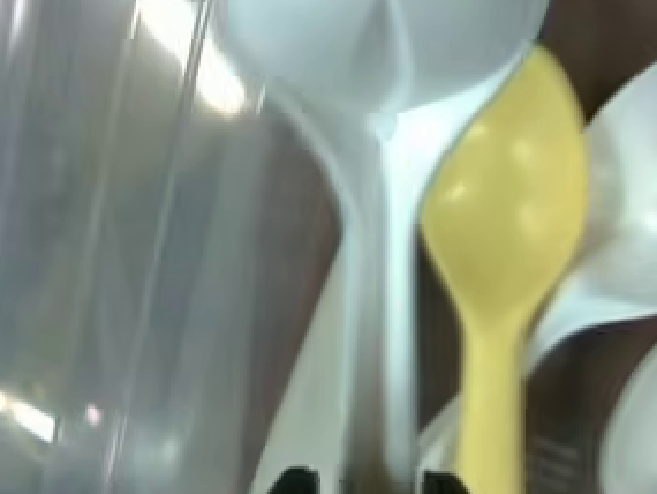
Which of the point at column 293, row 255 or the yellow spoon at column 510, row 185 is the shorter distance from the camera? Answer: the yellow spoon at column 510, row 185
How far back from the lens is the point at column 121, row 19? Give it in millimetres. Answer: around 193 millimetres
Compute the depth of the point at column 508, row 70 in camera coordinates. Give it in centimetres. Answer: around 15.3 centimetres
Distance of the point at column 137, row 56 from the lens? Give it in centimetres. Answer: around 19.3 centimetres
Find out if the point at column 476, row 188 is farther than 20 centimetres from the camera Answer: no
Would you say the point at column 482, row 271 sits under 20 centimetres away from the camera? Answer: yes
